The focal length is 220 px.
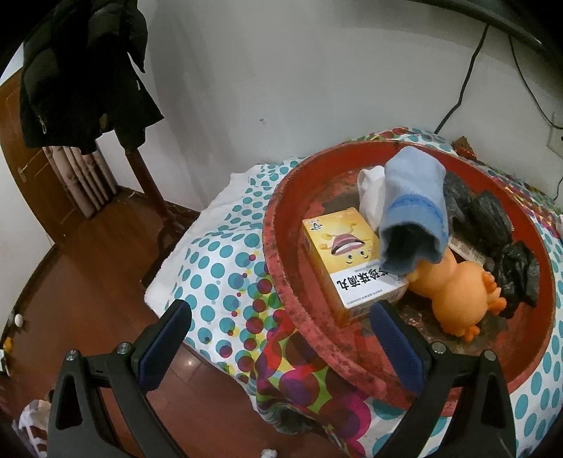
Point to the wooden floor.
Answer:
(81, 282)

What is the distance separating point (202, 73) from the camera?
501 millimetres

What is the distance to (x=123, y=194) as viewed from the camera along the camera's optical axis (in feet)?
5.993

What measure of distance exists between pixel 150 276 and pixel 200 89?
1.940 ft

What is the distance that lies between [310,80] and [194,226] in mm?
436

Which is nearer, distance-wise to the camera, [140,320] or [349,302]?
[349,302]

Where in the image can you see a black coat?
(81,70)

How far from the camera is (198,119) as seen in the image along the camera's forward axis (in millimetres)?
653

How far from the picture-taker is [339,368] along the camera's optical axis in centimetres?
9.1

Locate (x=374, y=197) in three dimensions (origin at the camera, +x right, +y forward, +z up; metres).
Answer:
(0.082, 0.175, 0.036)

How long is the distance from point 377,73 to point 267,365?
50.6 centimetres

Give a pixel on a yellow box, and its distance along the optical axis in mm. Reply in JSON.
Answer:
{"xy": [352, 261], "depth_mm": 145}

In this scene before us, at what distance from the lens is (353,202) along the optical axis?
0.774 ft

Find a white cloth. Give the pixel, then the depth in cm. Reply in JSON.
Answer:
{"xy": [369, 190], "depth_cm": 18.3}

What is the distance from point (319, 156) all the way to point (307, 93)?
302 mm

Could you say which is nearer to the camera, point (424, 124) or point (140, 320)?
point (424, 124)

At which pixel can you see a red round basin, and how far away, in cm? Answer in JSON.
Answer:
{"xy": [282, 261], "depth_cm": 15.3}

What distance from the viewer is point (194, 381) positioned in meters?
0.645

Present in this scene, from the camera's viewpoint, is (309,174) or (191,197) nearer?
(309,174)

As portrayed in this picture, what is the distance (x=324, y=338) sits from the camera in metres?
0.104

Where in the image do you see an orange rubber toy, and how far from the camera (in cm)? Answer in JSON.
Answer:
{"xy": [454, 296], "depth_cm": 10.3}

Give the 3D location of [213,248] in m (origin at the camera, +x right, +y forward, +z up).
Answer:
(-0.115, 0.358, -0.017)

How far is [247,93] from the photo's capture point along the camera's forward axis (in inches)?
19.63
